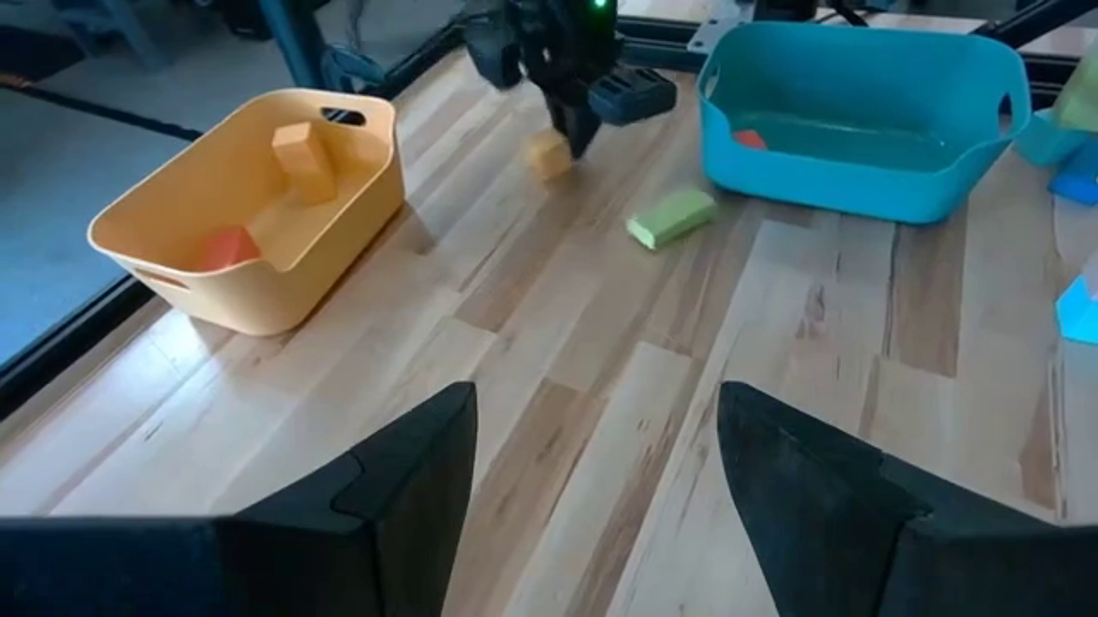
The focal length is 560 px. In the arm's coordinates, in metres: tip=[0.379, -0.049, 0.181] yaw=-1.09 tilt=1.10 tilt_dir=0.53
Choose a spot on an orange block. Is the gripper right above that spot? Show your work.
Orange block: at (230, 247)
Where the gripper would land: below the picture
Gap right in the picture ≈ -0.268 m
Gap up in the picture ≈ 0.256 m
Picture right, in the arm's axes = (cos(yaw), sin(yaw)) = (cos(-1.09), sin(-1.09)) = (0.462, -0.887)
Picture up, in the arm's axes = (-sin(yaw), cos(yaw)) = (0.887, 0.462)
Move = gap right · picture right + gap up · picture up = -0.268 · (0.462, -0.887) + 0.256 · (0.887, 0.462) = (0.103, 0.356) m
Target = tip + move = (0.379, -0.049) + (0.103, 0.356) = (0.482, 0.307) m
Length of the move = √(0.103² + 0.356²) = 0.371 m
Lined up (within 0.02 m)? 0.371 ≥ 0.02, so no
